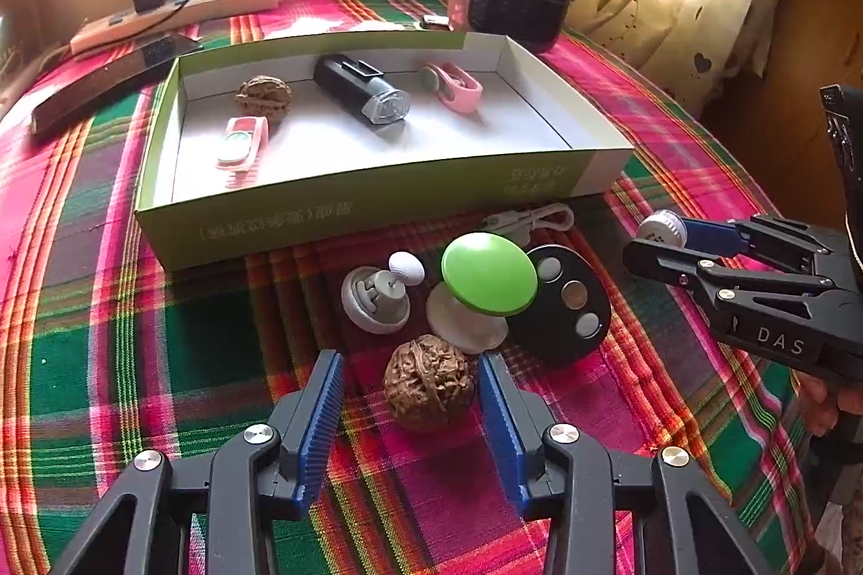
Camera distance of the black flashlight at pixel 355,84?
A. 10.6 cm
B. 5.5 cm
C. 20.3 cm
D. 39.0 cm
C

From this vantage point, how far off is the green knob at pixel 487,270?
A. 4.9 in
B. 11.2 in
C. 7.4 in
A

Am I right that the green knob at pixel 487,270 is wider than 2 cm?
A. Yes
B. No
A

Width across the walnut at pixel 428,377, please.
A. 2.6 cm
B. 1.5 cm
A

